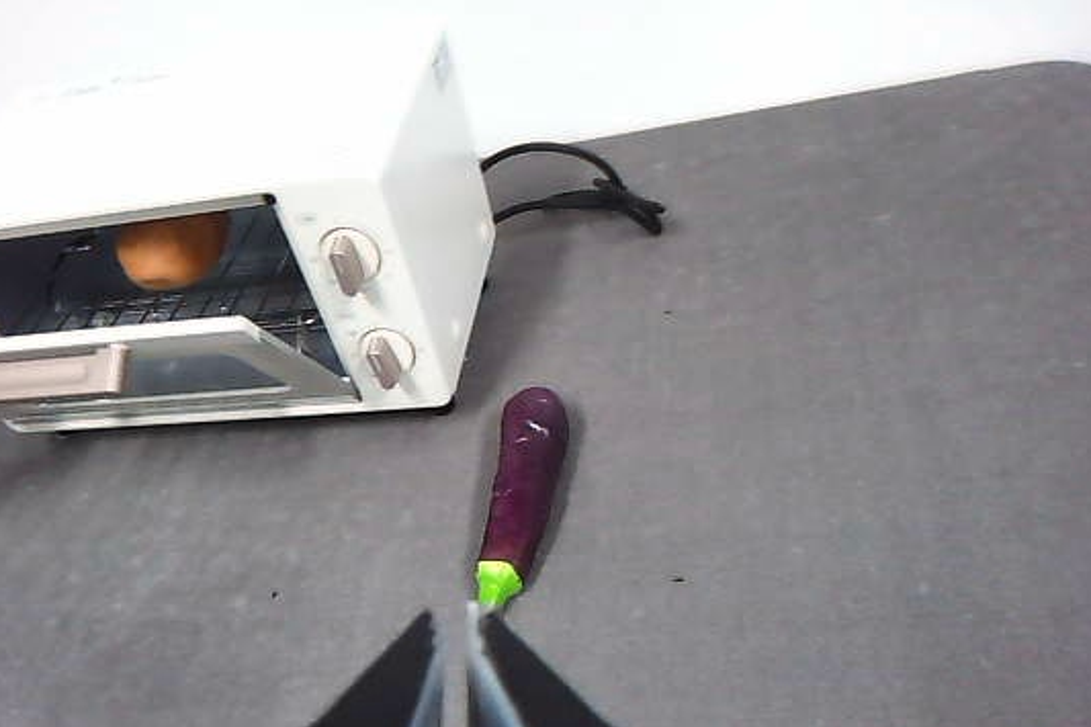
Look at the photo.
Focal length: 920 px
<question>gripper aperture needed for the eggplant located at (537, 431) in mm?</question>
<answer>About 36 millimetres</answer>
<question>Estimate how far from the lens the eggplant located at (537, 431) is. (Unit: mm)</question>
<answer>About 568 millimetres</answer>
